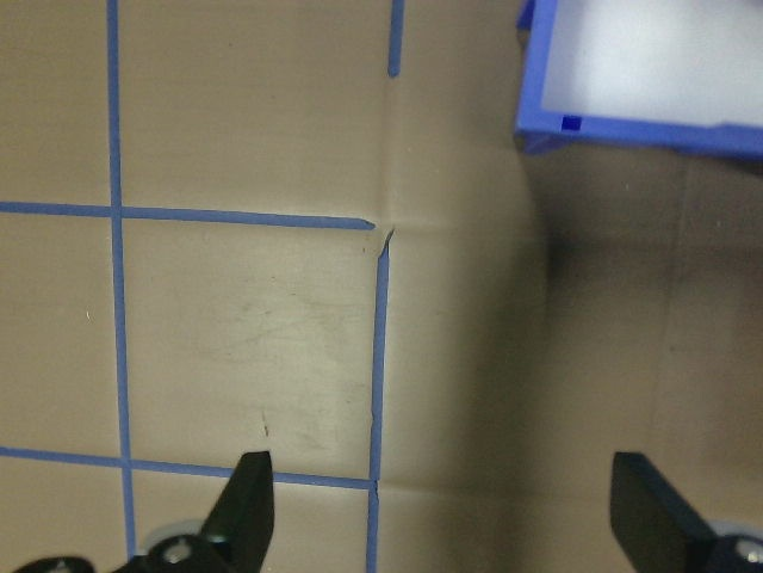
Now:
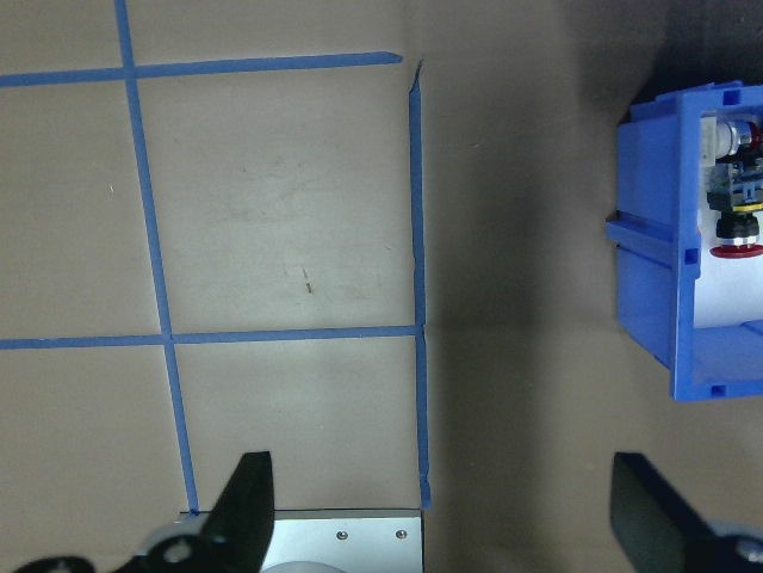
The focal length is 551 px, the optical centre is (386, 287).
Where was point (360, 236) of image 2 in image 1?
[321, 387]
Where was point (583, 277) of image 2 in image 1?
[542, 453]
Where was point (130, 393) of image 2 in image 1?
[84, 510]
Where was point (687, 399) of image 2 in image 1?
out of view
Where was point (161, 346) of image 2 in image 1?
[119, 470]
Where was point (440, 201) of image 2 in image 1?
[402, 362]
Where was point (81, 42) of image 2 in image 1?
[75, 180]
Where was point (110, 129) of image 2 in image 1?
[92, 261]
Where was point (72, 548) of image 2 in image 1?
out of view
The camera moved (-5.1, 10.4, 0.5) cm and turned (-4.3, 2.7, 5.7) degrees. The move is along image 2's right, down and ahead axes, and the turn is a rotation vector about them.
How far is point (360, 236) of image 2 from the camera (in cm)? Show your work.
Match in image 1: (321, 387)
Lens distortion: small
Without the rotation = (321, 387) rotated by (4.3, -2.7, -5.7) degrees = (304, 353)
Shift in y = 353 - 236 = 117 px
Pixels from centre = 353 - 287 = 66 px
Depth = (focal length * move down - pixels from centre * move ahead) / shift = (551 * 10.4 - 66 * 0.5) / 117 = (5730.4 - 33) / 117 = 5697.4 / 117 = 48.7 cm
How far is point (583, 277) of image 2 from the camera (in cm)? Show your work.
Match in image 1: (542, 453)
Lens distortion: small
Without the rotation = (542, 453) rotated by (4.3, -2.7, -5.7) degrees = (525, 393)
Shift in y = 393 - 277 = 116 px
Pixels from centre = 393 - 287 = 106 px
Depth = (focal length * move down - pixels from centre * move ahead) / shift = (551 * 10.4 - 106 * 0.5) / 116 = (5730.4 - 53) / 116 = 5677.4 / 116 = 48.9 cm
